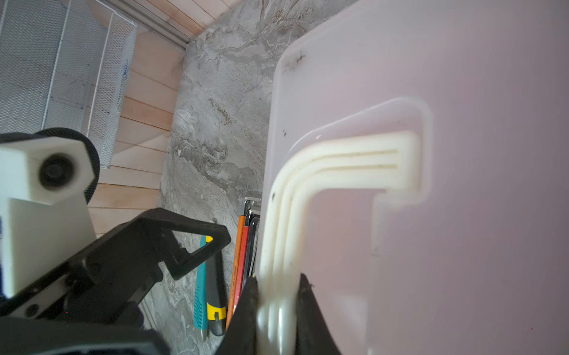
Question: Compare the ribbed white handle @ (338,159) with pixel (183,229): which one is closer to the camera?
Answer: It's the ribbed white handle @ (338,159).

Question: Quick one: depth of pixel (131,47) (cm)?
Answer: 47.1 cm.

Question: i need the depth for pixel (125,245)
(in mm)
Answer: The depth is 158 mm.

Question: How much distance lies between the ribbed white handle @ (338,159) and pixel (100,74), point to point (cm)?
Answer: Somewhere around 59.7 cm.

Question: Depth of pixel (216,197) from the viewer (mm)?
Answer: Its depth is about 372 mm.

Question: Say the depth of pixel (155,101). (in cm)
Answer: Maybe 62.0 cm.

